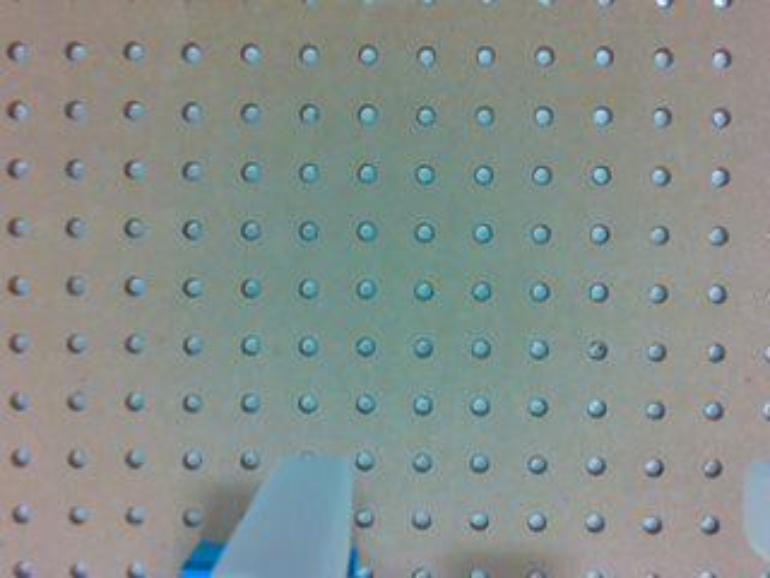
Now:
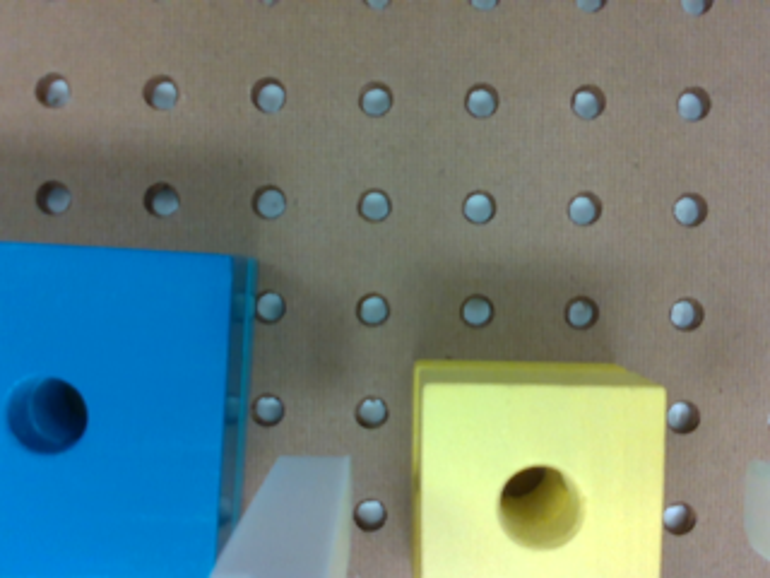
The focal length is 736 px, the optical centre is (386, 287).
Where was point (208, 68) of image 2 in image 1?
[332, 448]
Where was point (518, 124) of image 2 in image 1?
[499, 476]
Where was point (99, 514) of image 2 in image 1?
out of view
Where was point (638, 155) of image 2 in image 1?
[566, 493]
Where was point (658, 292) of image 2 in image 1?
[577, 567]
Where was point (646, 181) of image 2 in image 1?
[570, 507]
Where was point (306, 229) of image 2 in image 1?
[384, 533]
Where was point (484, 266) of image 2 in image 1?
[482, 553]
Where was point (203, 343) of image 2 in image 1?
out of view
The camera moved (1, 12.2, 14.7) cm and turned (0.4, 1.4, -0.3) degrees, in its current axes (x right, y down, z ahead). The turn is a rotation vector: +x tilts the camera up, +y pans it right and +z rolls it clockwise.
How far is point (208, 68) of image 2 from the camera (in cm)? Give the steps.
Same point in image 1: (332, 448)
Lens distortion: small
Without the rotation = (332, 448) rotated by (-0.4, -1.4, 0.3) degrees = (313, 453)
Disparity in y = 453 − 68 = 385 px
Pixels from centre = 453 − 287 = 166 px
Depth = (focal length × move down − pixels from centre × move ahead) / disparity = (736 × 12.2 − 166 × 14.7) / 385 = (8979.2 − 2440.2) / 385 = 6539 / 385 = 17.0 cm
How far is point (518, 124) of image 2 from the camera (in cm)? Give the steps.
Same point in image 1: (499, 476)
Lens distortion: small
Without the rotation = (499, 476) rotated by (-0.4, -1.4, 0.3) degrees = (480, 481)
Disparity in y = 481 − 124 = 357 px
Pixels from centre = 481 − 287 = 194 px
Depth = (focal length × move down − pixels from centre × move ahead) / disparity = (736 × 12.2 − 194 × 14.7) / 357 = (8979.2 − 2851.8) / 357 = 6127.4 / 357 = 17.2 cm
